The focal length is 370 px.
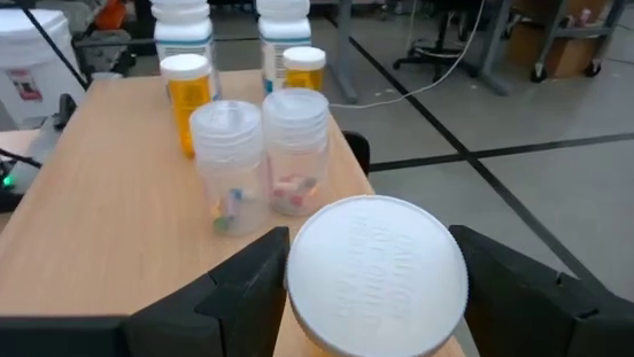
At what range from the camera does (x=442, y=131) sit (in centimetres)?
222.2

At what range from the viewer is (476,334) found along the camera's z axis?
87 millimetres

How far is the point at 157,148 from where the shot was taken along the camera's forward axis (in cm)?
25.1

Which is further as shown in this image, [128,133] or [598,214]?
[598,214]

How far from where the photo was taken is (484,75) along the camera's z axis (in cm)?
279.9

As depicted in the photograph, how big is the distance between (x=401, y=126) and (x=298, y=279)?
2.25 metres

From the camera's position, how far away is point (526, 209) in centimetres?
166.8

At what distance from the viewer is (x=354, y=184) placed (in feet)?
0.74

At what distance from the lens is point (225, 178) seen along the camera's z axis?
0.17 m

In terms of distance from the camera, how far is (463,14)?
2.89m

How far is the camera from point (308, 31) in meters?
0.28

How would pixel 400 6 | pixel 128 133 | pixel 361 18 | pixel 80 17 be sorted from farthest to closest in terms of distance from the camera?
pixel 361 18
pixel 400 6
pixel 80 17
pixel 128 133

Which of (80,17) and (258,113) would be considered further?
(80,17)

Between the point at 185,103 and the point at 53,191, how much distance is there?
0.09m

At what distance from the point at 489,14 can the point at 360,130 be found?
1.59m

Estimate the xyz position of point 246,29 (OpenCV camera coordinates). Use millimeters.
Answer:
(-693, -1468, 3665)

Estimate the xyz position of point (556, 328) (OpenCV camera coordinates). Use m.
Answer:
(0.040, 0.025, 0.060)

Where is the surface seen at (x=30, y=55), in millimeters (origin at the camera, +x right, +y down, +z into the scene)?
(-1362, -585, 1800)

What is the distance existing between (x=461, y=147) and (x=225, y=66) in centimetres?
193.3

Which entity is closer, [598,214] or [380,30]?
[598,214]

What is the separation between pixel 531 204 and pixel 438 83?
138.1 cm

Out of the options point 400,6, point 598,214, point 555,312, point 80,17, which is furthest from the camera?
point 400,6

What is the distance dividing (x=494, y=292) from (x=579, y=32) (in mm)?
3427
